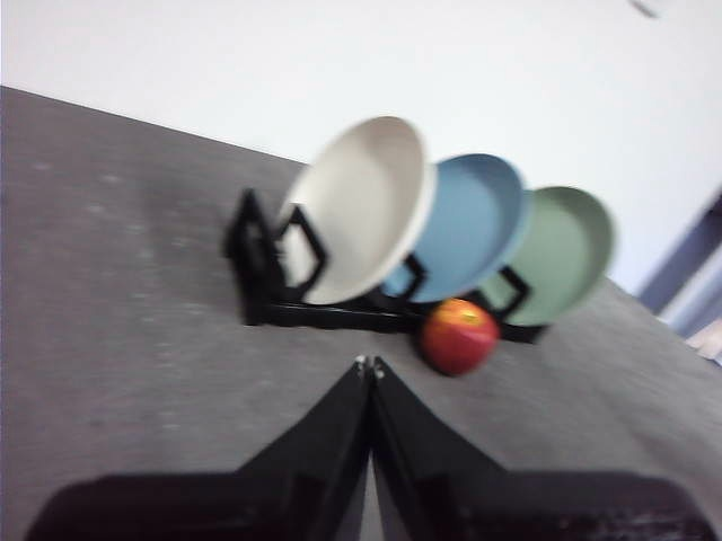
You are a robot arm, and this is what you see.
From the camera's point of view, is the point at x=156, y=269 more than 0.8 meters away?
no

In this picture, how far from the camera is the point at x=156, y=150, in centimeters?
Close to 65.7 centimeters.

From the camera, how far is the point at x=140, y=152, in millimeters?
Maybe 635 millimeters.

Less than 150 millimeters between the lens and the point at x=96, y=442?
no

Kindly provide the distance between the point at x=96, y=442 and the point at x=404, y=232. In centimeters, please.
About 27.2 centimeters.

